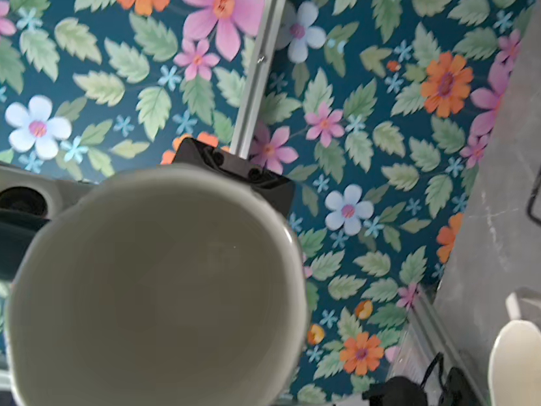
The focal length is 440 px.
1. Need to know the nearer one: the surface at x=336, y=167 or the surface at x=90, y=203.
The surface at x=90, y=203.
2. is the camera less than 10 inches away from the surface at x=288, y=363
Yes.
3. How far away does the surface at x=484, y=120 sit from the point where this was shot? Roughly is fine.
Approximately 29 inches.
4. Please report the distance between the lens and the surface at x=523, y=316. Roughly is fine.
Approximately 14 inches.
5. distance from camera to the surface at x=175, y=137? Roughly is fine.
Approximately 30 inches.
6. Can you tell how far the surface at x=495, y=362 is from the camera? Roughly is fine.
Approximately 14 inches.
